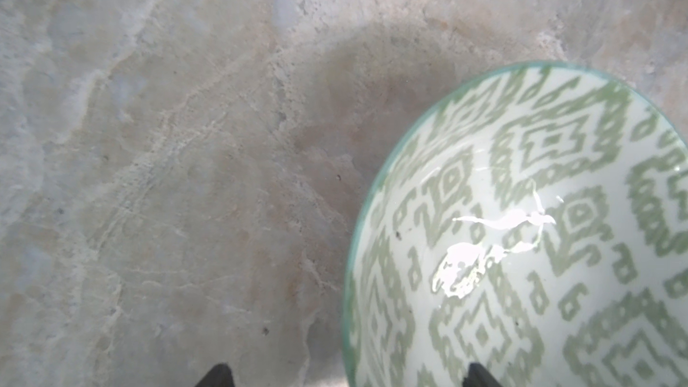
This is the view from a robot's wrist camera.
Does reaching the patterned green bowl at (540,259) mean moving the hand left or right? Right
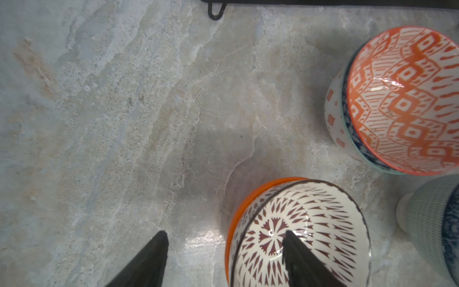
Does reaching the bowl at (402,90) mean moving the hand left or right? Right
